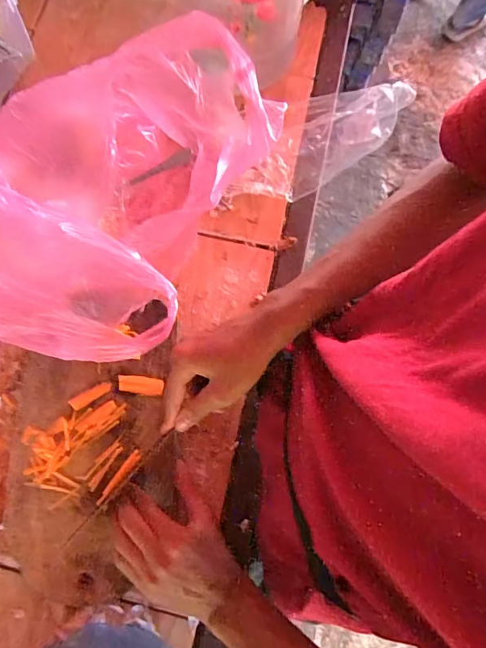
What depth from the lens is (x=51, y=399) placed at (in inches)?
18.88

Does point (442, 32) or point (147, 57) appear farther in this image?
point (442, 32)

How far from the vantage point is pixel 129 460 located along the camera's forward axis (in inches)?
18.05

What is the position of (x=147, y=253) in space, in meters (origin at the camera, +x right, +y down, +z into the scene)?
(-0.088, -0.064, 0.416)

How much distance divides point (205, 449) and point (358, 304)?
0.227 meters

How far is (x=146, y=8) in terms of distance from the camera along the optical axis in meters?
0.644

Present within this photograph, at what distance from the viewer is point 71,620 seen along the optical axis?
42.4cm

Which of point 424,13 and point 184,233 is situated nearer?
point 184,233

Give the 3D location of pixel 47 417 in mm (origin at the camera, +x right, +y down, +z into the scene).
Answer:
(-208, 99, 474)

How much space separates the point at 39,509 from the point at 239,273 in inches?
13.02

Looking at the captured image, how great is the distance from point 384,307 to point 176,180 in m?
0.324

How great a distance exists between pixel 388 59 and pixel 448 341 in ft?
6.348

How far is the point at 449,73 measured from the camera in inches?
74.94

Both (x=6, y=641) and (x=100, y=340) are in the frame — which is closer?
(x=100, y=340)

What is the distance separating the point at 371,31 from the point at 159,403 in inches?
35.94

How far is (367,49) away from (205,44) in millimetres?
762

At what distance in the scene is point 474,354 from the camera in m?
0.232

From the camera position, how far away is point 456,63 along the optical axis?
6.318 ft

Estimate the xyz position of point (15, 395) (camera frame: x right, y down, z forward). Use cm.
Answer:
(-25.1, 7.9, 49.1)

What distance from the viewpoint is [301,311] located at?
1.267 ft

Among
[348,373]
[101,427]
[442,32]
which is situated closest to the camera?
[348,373]

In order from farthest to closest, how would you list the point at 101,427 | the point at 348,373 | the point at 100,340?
the point at 101,427 > the point at 100,340 > the point at 348,373

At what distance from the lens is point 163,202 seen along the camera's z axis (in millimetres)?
557
